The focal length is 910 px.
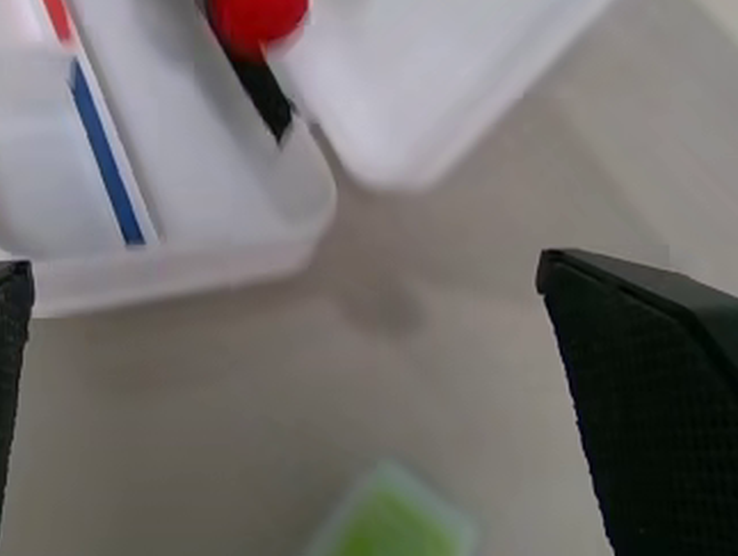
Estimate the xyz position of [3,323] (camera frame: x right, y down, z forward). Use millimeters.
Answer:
(-38, 5, 91)

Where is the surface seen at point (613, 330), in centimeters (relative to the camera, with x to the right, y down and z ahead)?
(2.4, 0.5, 9.4)

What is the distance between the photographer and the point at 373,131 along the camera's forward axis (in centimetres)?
19.8

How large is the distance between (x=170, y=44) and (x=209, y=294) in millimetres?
73

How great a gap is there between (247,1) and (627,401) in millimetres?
114

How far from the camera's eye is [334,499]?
0.598ft

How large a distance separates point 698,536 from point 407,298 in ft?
0.45

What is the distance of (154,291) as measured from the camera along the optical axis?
19.0cm

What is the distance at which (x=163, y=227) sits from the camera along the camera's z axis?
0.20 meters

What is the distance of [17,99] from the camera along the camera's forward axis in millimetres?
204

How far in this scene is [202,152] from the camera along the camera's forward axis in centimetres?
21.4

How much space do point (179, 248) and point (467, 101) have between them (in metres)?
0.07

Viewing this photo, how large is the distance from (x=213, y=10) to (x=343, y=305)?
0.07 metres

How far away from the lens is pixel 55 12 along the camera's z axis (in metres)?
0.21

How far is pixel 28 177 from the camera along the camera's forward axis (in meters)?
0.20

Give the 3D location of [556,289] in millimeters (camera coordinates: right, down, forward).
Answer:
(21, 1, 108)

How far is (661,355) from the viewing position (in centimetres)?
8.4
